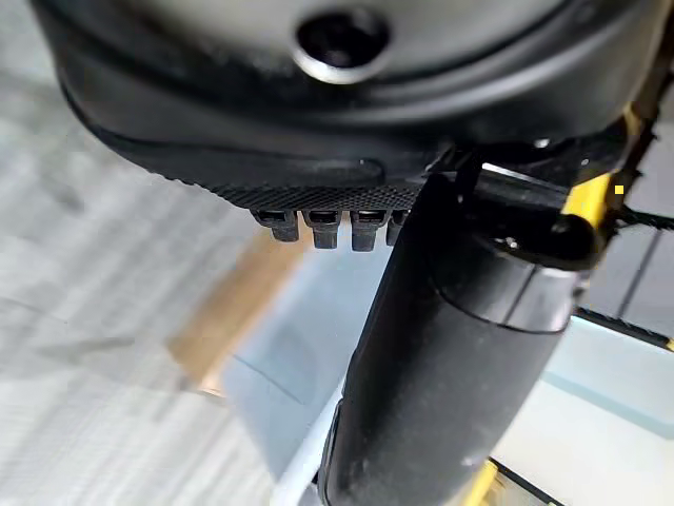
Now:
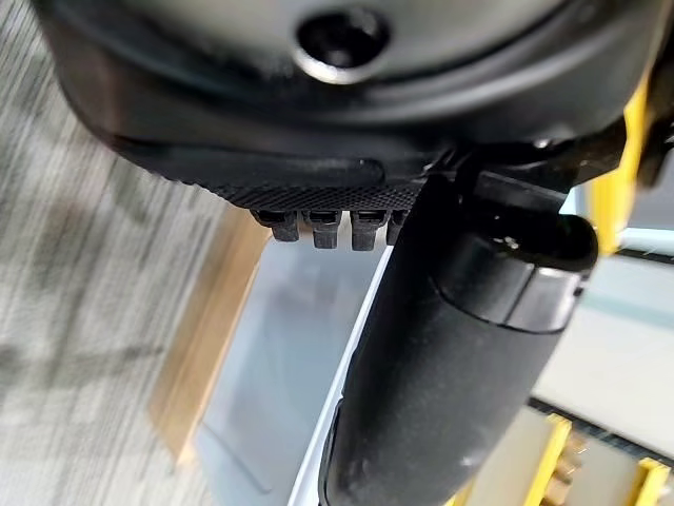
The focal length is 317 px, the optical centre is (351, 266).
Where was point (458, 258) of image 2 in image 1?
on the gripper
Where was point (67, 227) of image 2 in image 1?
hidden
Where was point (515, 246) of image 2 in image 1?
on the gripper
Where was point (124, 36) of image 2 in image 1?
on the gripper
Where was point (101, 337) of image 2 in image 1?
[181, 257]
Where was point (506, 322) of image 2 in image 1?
on the gripper
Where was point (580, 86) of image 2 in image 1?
on the gripper
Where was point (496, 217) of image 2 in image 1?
on the gripper
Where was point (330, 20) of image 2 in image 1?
on the gripper
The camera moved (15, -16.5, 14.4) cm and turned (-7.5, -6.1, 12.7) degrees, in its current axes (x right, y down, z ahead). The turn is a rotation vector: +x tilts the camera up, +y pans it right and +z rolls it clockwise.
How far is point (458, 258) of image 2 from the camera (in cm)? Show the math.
Same point in image 1: it moves with the camera, so can't triangulate
Estimated depth ≈ 6.2 cm
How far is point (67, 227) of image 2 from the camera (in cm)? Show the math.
Same point in image 1: hidden, so can't triangulate
Estimated depth ≈ 49.9 cm
